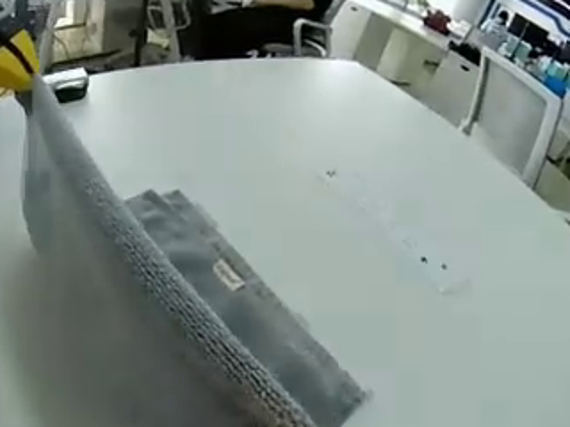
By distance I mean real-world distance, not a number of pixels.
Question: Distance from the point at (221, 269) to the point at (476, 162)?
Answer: Approximately 28.8 inches

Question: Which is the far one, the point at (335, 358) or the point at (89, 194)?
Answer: The point at (335, 358)

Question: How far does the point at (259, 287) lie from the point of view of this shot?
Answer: Approximately 15.0 inches

